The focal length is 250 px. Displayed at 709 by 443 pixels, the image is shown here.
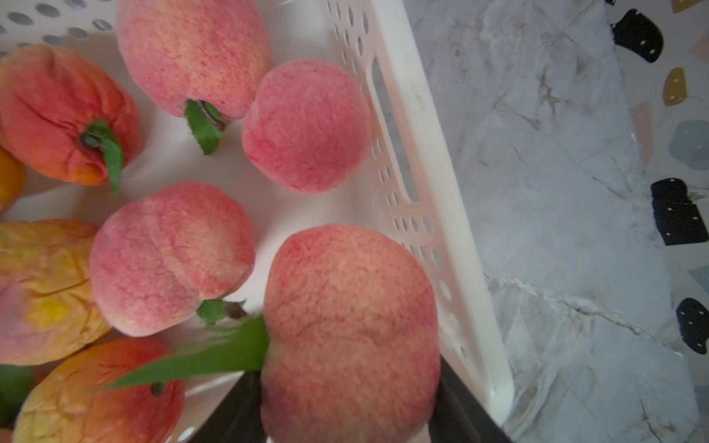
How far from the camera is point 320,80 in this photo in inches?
4.41

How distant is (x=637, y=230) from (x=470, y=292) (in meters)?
0.198

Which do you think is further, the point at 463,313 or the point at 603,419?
the point at 603,419

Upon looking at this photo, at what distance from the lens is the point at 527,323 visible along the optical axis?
189 mm

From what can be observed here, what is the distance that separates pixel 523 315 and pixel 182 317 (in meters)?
0.224

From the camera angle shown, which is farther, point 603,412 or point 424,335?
point 603,412

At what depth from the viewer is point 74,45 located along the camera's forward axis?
151mm

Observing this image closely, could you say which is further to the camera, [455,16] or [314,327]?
[455,16]

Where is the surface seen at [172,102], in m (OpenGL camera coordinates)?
(-0.093, 0.057, -0.130)

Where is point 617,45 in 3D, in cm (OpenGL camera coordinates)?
(25.1, 15.2, -23.2)

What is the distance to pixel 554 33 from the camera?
18.8 centimetres

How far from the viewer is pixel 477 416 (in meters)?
0.059

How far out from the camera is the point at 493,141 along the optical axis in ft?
0.610

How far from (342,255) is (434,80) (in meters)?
0.165

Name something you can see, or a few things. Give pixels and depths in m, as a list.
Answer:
- pink-red peach (351,325): 0.065 m

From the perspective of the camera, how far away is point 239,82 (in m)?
0.127

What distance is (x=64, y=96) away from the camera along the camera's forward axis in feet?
0.390

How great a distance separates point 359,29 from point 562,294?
223 mm
